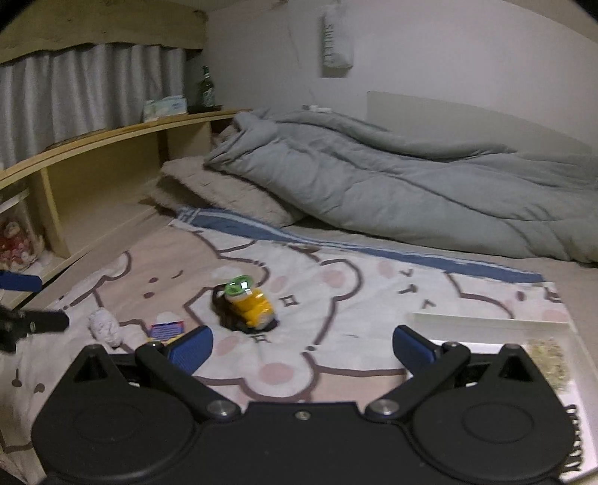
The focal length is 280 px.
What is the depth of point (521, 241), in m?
0.591
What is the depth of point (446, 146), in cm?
85.8
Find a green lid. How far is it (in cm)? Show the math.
Location: (239, 285)
Edge pixels: (224, 293), (252, 279)
Apparent size = sqrt((252 - 224)^2 + (293 - 279)^2) = 31 px
Real size: about 4.8 cm
Depth = focal length * real size / apparent size = 280 * 4.8 / 31 = 43.4 cm
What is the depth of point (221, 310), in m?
0.438
